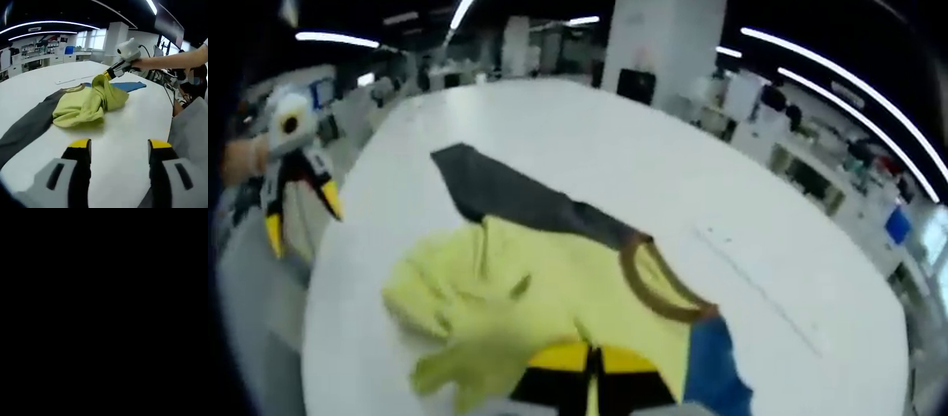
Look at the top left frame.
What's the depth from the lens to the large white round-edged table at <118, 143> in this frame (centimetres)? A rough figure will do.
Close to 22 centimetres.
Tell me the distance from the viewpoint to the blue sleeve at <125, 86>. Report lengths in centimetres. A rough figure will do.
The depth is 55 centimetres.
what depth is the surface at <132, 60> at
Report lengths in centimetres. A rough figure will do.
Close to 29 centimetres.
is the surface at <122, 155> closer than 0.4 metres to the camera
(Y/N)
Y
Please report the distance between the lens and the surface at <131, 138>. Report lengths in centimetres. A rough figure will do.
Maybe 24 centimetres.
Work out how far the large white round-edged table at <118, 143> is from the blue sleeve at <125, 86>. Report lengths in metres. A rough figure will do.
It's about 0.41 metres.
